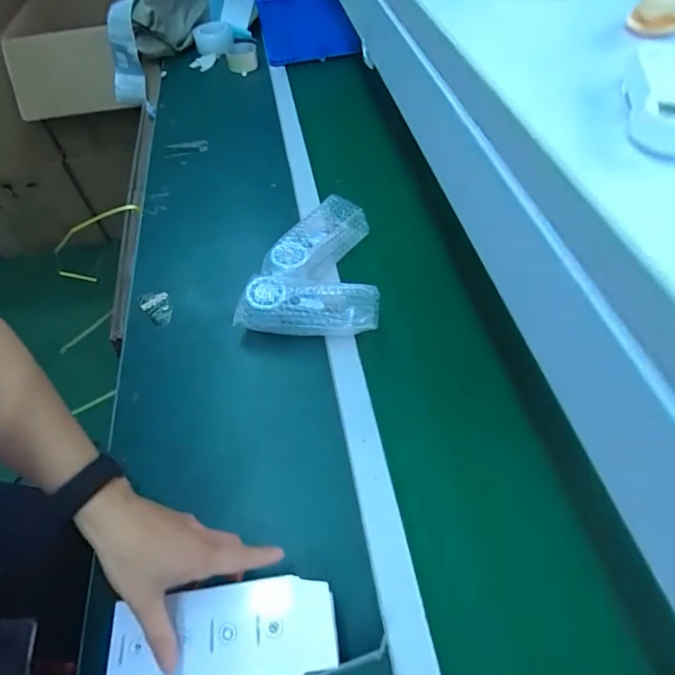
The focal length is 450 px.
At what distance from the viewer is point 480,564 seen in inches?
22.67

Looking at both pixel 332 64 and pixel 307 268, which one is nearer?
pixel 307 268

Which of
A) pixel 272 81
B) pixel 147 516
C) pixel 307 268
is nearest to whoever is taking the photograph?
pixel 147 516

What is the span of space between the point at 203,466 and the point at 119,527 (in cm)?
22.8

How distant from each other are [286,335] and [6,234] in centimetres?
146.1

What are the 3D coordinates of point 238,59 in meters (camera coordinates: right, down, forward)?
(-0.249, -0.702, 1.034)

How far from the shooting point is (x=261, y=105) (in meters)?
1.01

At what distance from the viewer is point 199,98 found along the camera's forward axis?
3.443 feet

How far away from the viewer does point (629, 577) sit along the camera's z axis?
507 millimetres

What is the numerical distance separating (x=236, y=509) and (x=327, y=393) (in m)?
0.19

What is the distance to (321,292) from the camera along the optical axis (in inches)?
23.26

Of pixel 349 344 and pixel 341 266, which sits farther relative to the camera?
pixel 341 266

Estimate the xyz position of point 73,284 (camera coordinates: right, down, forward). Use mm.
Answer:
(-1011, -204, 1610)

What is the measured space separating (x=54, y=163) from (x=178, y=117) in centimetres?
68.1

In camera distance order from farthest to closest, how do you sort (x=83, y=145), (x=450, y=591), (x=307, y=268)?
(x=83, y=145), (x=307, y=268), (x=450, y=591)

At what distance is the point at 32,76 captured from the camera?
1.14 meters

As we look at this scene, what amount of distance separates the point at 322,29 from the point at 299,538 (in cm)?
110.8

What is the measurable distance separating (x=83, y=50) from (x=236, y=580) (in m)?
1.35

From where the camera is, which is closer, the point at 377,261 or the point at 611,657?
the point at 611,657

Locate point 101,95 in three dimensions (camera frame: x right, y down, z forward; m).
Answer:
(-0.681, -0.697, 1.159)

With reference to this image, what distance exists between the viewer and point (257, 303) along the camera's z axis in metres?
0.61

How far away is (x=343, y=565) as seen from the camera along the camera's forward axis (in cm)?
55.5

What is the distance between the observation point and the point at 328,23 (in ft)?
3.27
